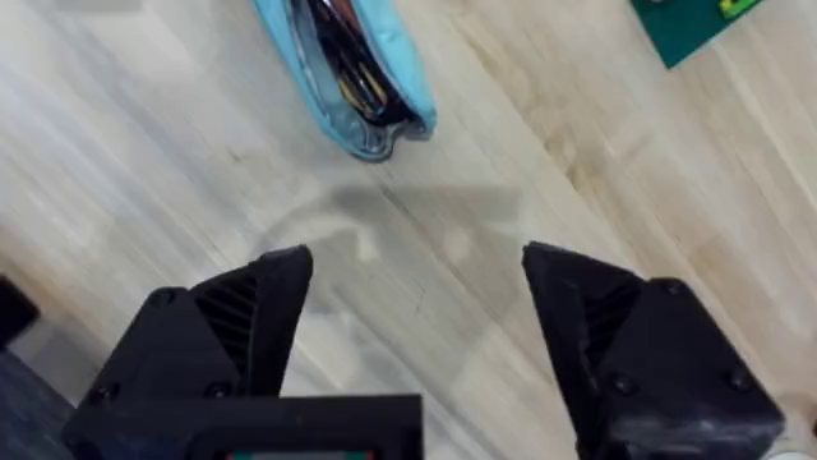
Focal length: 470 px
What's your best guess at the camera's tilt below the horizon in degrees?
79
